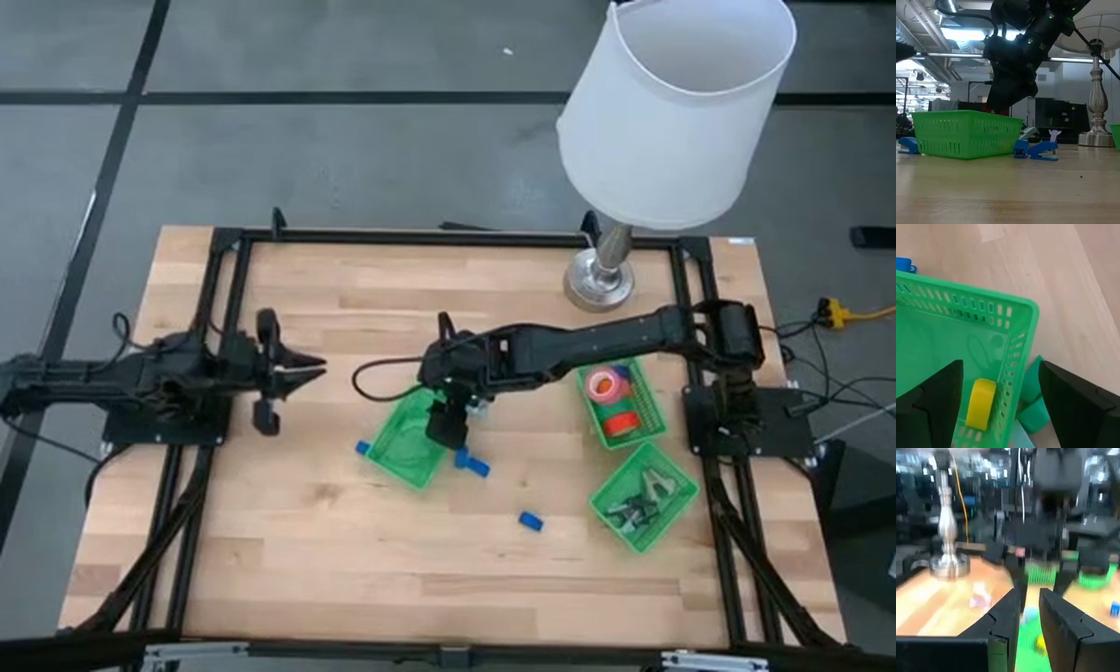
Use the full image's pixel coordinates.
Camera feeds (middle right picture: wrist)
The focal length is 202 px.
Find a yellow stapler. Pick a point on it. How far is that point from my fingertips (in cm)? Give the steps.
Where the fingertips would meet: pixel (1004, 371), depth ≈ 10.9 cm
Yellow stapler: pixel (981, 403), depth ≈ 15.1 cm
Ahead = object depth - fingertip depth = 15.1 - 10.9 = 4.2 cm
Right of the fingertips ≈ -1.4 cm
Down from the fingertips ≈ 3.2 cm
Straight-line distance = √(ahead² + right² + down²) = √(4.2² + (-1.4)² + 3.2²) = 5.5 cm
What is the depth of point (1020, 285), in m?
0.192
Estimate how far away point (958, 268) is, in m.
0.201
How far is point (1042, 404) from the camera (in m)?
0.159
